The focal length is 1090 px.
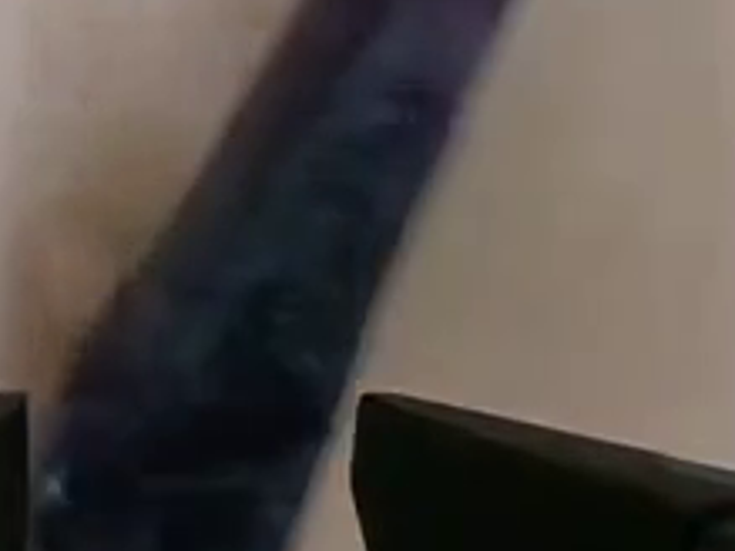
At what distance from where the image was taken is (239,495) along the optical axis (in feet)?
0.517

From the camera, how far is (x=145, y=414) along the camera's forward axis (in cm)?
14.9

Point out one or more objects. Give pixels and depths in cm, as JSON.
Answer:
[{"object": "purple eggplant", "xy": [273, 341], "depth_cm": 15.5}]

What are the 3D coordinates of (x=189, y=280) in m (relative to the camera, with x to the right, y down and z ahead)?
(-0.025, 0.001, 0.151)

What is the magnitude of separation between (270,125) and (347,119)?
1.1 cm

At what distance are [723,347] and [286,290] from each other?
70 millimetres

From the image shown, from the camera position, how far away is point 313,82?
0.155 meters

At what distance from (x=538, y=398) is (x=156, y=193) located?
6.6 cm

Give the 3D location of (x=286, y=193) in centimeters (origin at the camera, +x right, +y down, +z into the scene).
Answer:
(-1.2, -1.1, 15.3)

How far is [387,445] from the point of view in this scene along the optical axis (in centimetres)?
10.2

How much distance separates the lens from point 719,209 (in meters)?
0.179

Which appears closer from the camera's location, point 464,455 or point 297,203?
point 464,455

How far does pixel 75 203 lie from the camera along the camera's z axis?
0.156 metres

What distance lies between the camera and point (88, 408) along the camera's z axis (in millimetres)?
149

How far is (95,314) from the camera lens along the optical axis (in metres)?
0.158

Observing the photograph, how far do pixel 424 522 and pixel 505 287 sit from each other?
0.266 feet
